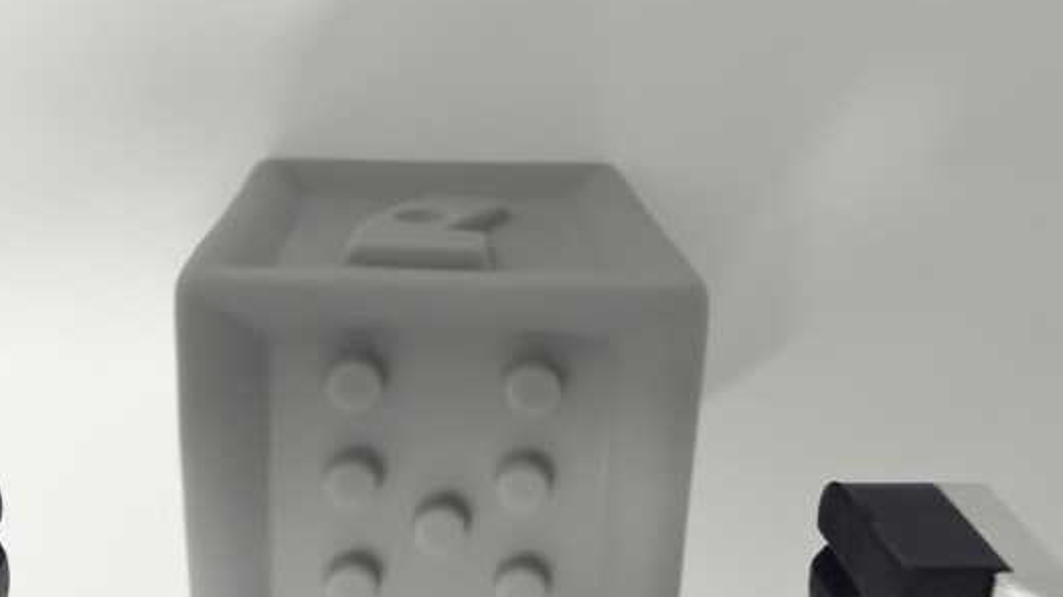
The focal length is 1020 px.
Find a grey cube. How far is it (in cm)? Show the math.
Pixel: (444, 357)
Edge pixels: (182, 426), (694, 439)
Size in the image = √((694 - 182)² + (439 - 426)²) = 512 px
Real size ≈ 5.4 cm
Depth = focal length · real size / size in the image = 1020 · 5.4 / 512 = 10.8 cm
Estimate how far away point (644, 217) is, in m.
0.14
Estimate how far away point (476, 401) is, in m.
0.11
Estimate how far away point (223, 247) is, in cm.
11.4
